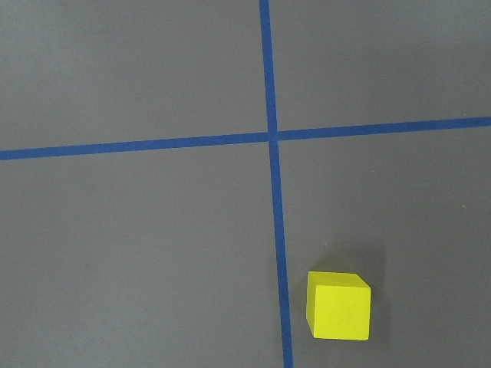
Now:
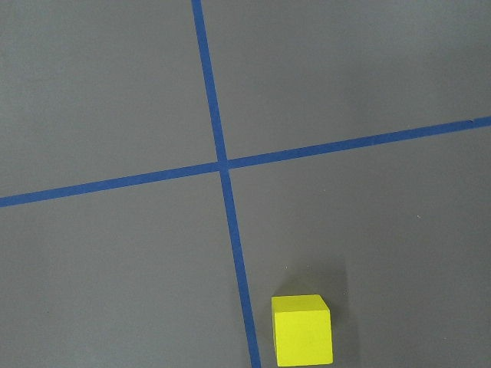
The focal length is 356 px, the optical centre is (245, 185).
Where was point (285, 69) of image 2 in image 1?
[345, 44]
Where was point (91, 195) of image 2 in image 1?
[139, 154]
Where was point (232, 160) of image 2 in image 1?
[282, 132]
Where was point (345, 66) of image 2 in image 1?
[407, 47]
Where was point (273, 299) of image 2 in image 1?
[310, 273]
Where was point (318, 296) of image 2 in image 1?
[356, 275]
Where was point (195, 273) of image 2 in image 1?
[234, 240]
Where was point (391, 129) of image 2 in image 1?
[447, 116]
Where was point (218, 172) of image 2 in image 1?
[267, 143]
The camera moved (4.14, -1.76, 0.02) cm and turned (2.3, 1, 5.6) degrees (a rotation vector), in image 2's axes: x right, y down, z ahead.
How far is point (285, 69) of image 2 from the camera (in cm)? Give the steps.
In image 1: (345, 44)
Lens distortion: small
Corrected for the turn = (345, 44) rotated by (-2.3, -1, -5.6) degrees = (324, 52)
Disparity in x = 324 − 285 = 39 px
Pixels from centre = 324 − 245 = 79 px
Depth = (focal length × move right − pixels from centre × move ahead) / disparity = (356 × 4.14 − 79 × 0.02) / 39 = (1473.84 − 1.58) / 39 = 1472.26 / 39 = 37.8 cm
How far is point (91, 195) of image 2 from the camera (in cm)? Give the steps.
In image 1: (139, 154)
Lens distortion: small
Corrected for the turn = (139, 154) rotated by (-2.3, -1, -5.6) degrees = (131, 179)
Disparity in x = 131 − 91 = 40 px
Pixels from centre = 131 − 245 = -114 px
Depth = (focal length × move right − pixels from centre × move ahead) / disparity = (356 × 4.14 − (-114) × 0.02) / 40 = (1473.84 − (-2.28)) / 40 = 1476.12 / 40 = 36.9 cm
